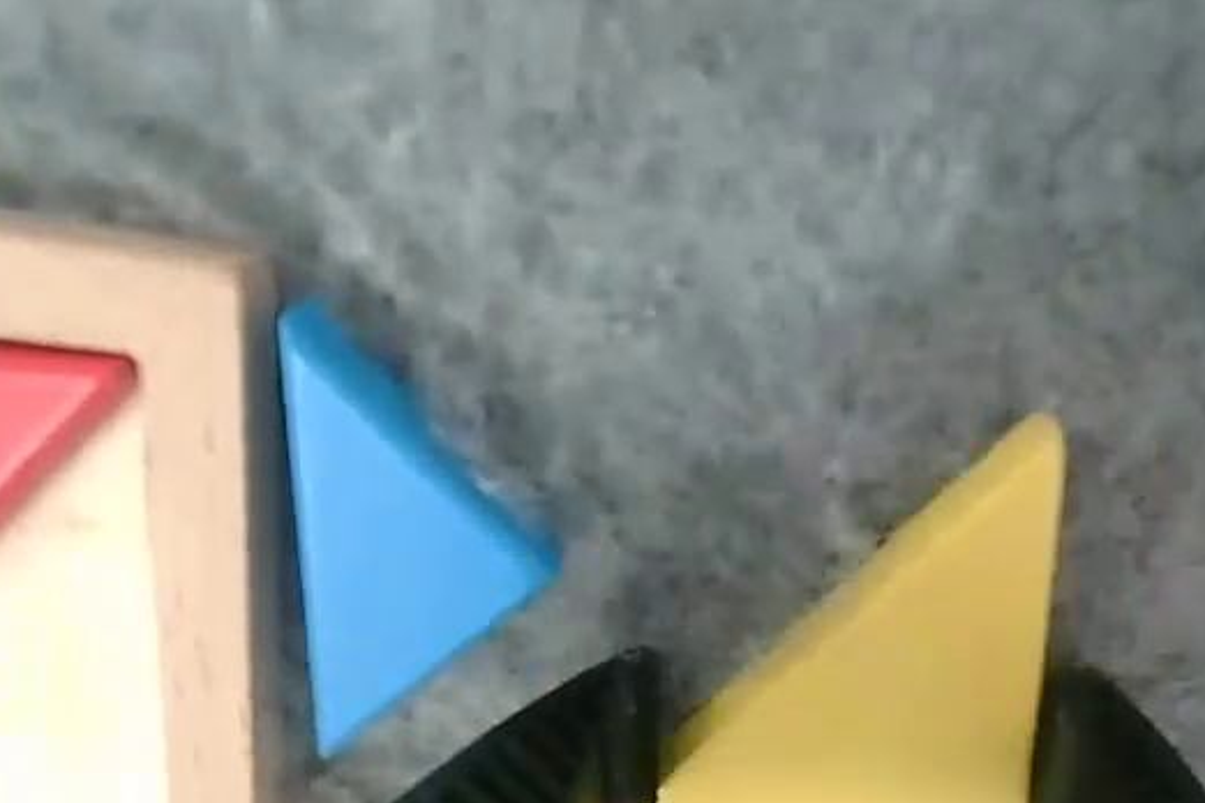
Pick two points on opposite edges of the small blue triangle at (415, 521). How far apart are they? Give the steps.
True size: about 2.0 cm
Edge pixels: (297, 533), (508, 513)
Apparent size = sqrt((508 - 297)^2 + (533 - 513)^2) = 212 px
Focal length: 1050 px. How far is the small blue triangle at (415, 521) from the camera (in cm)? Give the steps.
Distance from the camera = focal length * true size / apparent size = 1050 * 2.0 / 212 = 9.9 cm
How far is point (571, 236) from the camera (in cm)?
9.8
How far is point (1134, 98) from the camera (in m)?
0.092
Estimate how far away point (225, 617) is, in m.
0.104
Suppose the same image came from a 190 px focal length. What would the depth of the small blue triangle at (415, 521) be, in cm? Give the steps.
Distance from the camera = focal length * true size / apparent size = 190 * 2.0 / 212 = 1.8 cm
